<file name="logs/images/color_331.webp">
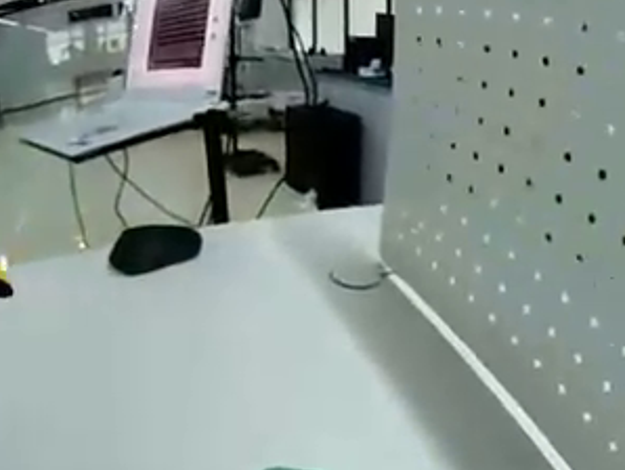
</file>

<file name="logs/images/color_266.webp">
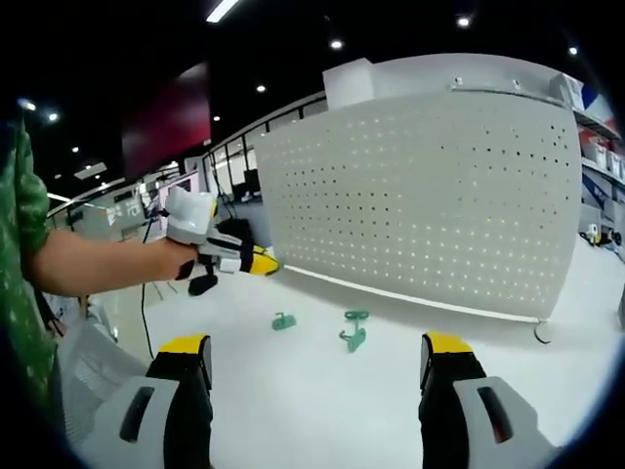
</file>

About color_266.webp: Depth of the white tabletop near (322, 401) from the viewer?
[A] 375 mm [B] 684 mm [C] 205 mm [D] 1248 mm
[C] 205 mm
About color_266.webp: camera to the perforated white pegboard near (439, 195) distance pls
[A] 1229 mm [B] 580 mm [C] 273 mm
[C] 273 mm
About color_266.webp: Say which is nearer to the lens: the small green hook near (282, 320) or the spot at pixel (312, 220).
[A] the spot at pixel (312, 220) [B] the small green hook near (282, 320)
[B] the small green hook near (282, 320)
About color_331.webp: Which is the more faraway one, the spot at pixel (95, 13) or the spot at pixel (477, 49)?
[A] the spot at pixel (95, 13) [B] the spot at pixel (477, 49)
[A] the spot at pixel (95, 13)
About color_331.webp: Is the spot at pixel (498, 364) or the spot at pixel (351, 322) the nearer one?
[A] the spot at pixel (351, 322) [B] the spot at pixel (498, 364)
[B] the spot at pixel (498, 364)
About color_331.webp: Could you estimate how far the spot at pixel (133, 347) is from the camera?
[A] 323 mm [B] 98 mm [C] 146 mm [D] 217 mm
[A] 323 mm
